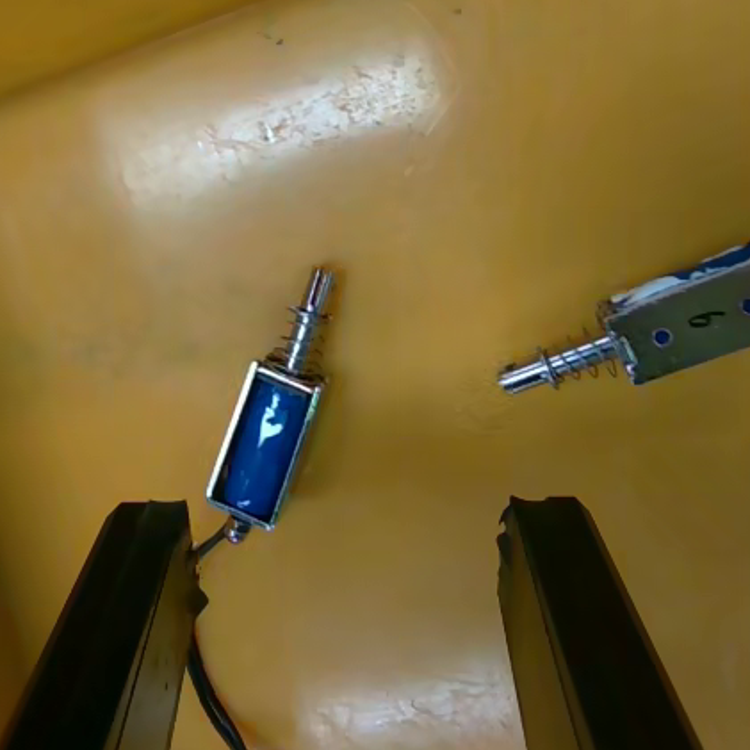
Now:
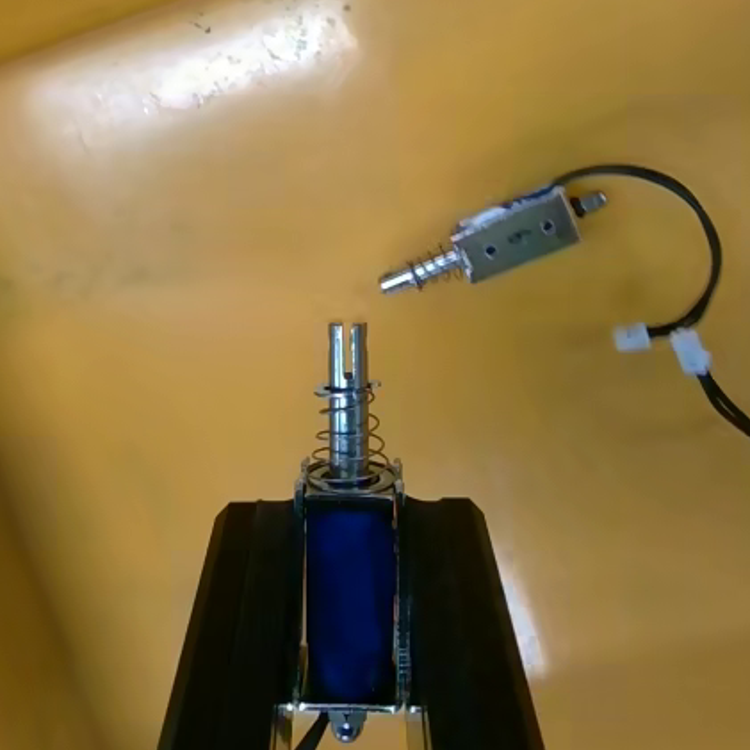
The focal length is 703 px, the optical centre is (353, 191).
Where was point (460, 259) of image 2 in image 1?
[619, 347]
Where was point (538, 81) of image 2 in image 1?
[723, 105]
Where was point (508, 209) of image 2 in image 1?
[686, 280]
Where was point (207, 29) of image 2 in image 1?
[280, 40]
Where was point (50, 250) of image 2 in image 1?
[79, 315]
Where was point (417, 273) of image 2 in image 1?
[553, 364]
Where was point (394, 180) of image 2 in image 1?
[519, 238]
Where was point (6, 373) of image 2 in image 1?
[19, 466]
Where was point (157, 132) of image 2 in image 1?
[214, 170]
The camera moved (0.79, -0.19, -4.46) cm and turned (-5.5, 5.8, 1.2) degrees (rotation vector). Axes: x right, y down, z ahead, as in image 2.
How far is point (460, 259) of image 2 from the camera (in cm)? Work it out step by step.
Same point in image 1: (619, 347)
Lens distortion: small
Corrected for the turn = (619, 347) rotated by (5.5, -5.8, -1.2) degrees = (539, 269)
Disparity in x = 539 - 460 = 79 px
Pixels from centre = 539 - 353 = 186 px
Depth = (focal length × move right - pixels from centre × move ahead) / disparity = (703 × 0.79 - 186 × (-4.46)) / 79 = (555.37 - (-829.56)) / 79 = 1384.93 / 79 = 17.5 cm
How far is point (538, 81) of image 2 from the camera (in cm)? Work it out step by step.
Same point in image 1: (723, 105)
Lens distortion: small
Corrected for the turn = (723, 105) rotated by (5.5, -5.8, -1.2) degrees = (639, 34)
Disparity in x = 639 - 538 = 101 px
Pixels from centre = 639 - 353 = 286 px
Depth = (focal length × move right - pixels from centre × move ahead) / disparity = (703 × 0.79 - 286 × (-4.46)) / 101 = (555.37 - (-1275.56)) / 101 = 1830.93 / 101 = 18.1 cm
